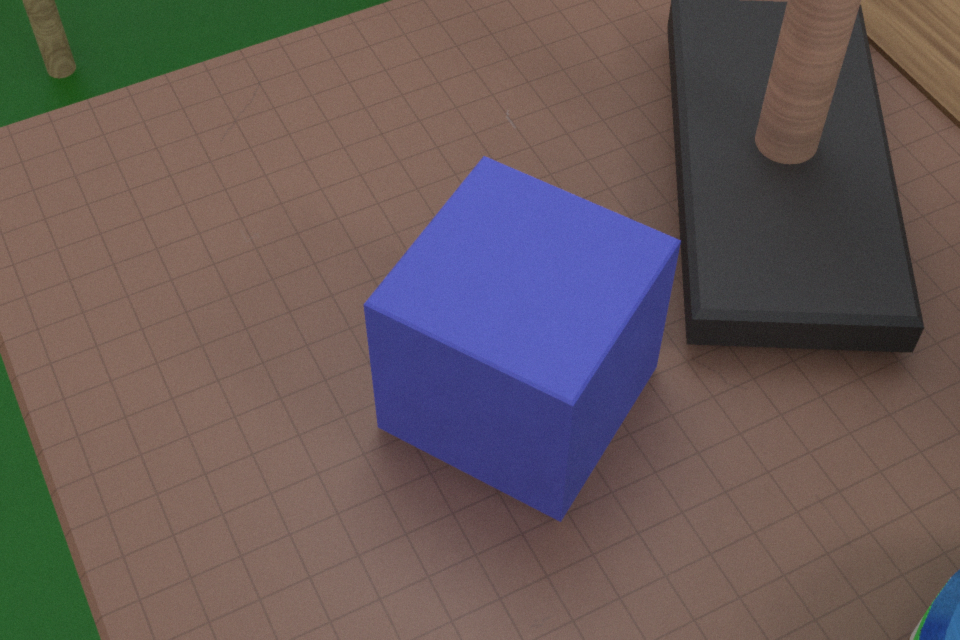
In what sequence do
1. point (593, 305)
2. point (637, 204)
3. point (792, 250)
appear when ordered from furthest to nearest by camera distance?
point (637, 204) > point (792, 250) > point (593, 305)

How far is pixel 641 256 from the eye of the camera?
29.6cm

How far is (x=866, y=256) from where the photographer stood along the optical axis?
1.119ft

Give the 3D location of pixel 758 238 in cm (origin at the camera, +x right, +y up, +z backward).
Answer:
(7.3, 2.1, -34.5)

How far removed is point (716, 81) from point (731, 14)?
3.0cm

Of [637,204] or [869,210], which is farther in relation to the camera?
[637,204]

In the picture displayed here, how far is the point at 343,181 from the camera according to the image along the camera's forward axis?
1.247 feet

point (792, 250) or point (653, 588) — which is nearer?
point (653, 588)

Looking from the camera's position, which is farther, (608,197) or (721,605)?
(608,197)

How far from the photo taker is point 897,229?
0.347m

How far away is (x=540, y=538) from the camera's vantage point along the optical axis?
31.1cm

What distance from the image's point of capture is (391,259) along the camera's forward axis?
14.27 inches

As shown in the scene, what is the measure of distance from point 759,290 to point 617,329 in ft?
0.219

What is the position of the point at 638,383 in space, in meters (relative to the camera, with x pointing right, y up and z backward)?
(0.040, -0.016, -0.327)

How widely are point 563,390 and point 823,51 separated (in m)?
0.120

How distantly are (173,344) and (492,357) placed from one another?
10.7 cm

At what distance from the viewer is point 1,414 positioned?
3.477ft

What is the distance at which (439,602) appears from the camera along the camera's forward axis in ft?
0.990

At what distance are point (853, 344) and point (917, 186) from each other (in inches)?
2.71

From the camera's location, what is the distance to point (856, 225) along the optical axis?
34.7 cm

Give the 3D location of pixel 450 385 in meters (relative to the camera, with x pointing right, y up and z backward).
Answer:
(-0.007, -0.015, -0.294)

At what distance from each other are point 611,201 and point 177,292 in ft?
0.409

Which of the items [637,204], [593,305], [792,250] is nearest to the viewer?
[593,305]
